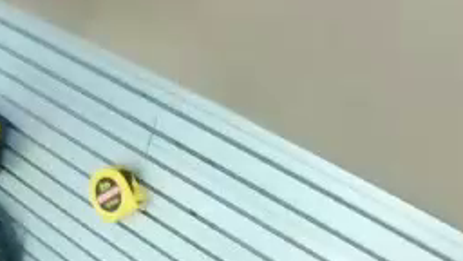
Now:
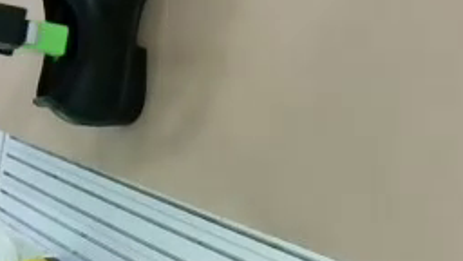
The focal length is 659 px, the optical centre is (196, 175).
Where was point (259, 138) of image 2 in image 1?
[234, 3]
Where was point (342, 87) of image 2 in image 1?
out of view
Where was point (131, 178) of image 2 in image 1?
[76, 31]
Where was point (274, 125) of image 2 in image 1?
out of view
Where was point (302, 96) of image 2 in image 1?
out of view
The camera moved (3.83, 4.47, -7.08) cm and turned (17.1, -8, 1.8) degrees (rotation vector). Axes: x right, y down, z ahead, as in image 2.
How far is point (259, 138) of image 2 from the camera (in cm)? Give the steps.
In image 1: (234, 3)
Lens distortion: small
With the camera's turn undone = (234, 3) rotated by (-17.1, 8, -1.8) degrees = (323, 200)
Disparity in x = 323 − 259 = 64 px
Pixels from centre = 323 − 196 = 127 px
Depth = (focal length × move right − pixels from centre × move ahead) / disparity = (659 × 3.83 − 127 × (-7.08)) / 64 = (2523.97 − (-899.16)) / 64 = 3423.13 / 64 = 53.5 cm
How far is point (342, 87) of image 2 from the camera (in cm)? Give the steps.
In image 1: out of view, so can't triangulate
Estimated depth ≈ 48.0 cm
